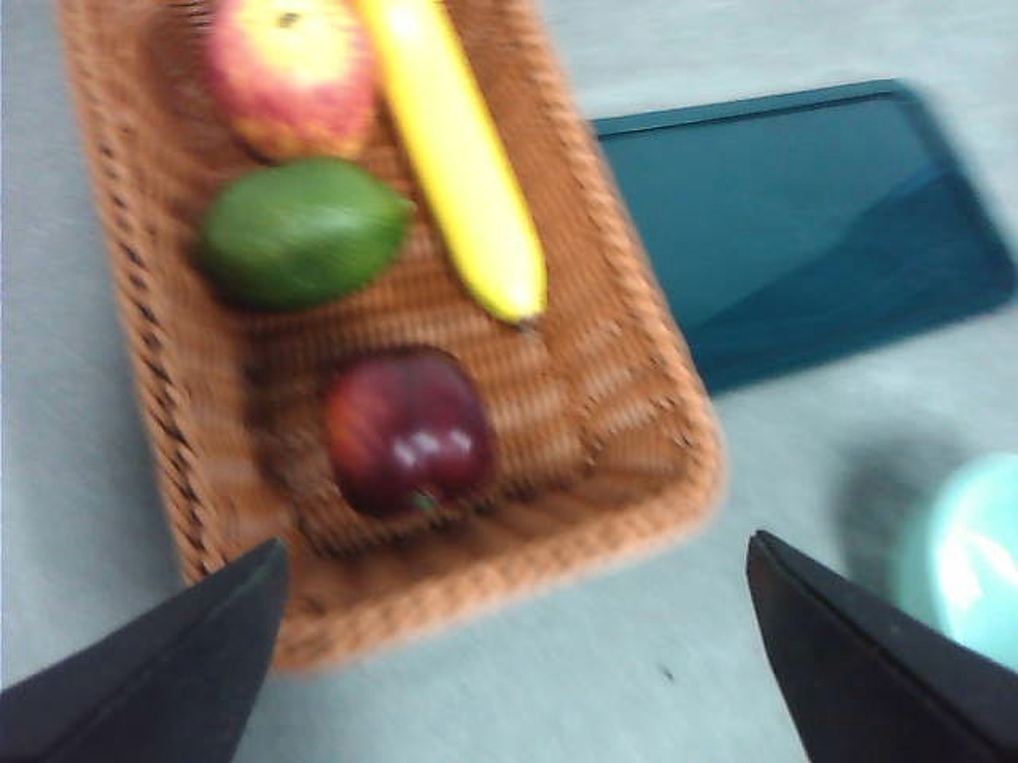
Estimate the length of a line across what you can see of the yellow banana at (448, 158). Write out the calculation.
Real size ~ 4.0 cm
Opposite edges: (417, 171), (498, 138)
Size in pixels = sqrt((498 - 417)**2 + (171 - 138)**2) = 87 px
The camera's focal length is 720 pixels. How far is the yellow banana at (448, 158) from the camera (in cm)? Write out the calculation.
Distance = focal length * real size / size in pixels = 720 * 4.0 / 87 = 33.1 cm
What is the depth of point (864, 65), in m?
0.476
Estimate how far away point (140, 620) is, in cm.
9.4
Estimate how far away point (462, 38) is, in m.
0.358
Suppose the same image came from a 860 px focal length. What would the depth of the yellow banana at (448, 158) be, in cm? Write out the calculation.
Distance = focal length * real size / size in pixels = 860 * 4.0 / 87 = 39.5 cm
